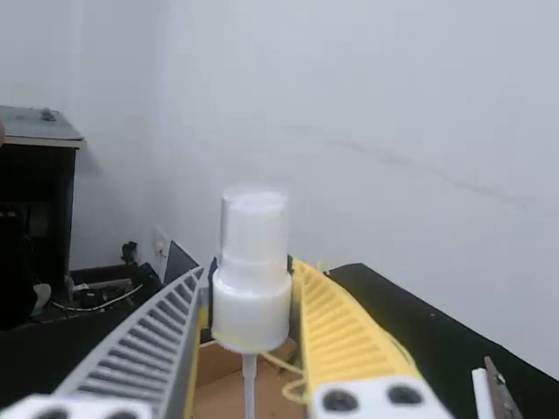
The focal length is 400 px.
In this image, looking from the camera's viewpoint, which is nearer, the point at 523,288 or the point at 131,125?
the point at 523,288

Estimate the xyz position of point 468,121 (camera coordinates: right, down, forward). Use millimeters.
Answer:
(308, -144, 667)

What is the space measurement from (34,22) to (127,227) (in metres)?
0.859

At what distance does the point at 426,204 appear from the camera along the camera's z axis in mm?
739

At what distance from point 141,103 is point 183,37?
1.314 feet

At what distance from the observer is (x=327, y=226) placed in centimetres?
92.3

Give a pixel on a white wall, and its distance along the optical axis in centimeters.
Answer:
(396, 104), 76.5 centimeters

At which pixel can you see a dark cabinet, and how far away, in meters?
(32, 220), 1.640 meters

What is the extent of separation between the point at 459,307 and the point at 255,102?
2.305 feet

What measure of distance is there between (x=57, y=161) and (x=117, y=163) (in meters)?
0.224

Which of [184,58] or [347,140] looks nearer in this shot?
[347,140]

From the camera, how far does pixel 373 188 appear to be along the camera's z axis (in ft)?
2.691

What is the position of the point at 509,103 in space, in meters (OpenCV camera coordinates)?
(0.347, -0.160, 0.618)

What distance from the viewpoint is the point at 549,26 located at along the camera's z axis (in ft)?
1.862

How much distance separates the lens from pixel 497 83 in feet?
2.064

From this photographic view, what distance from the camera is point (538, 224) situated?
0.608 m

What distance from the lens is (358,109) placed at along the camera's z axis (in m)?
0.833

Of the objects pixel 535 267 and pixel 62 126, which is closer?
pixel 535 267

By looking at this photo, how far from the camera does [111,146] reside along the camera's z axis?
5.362 feet
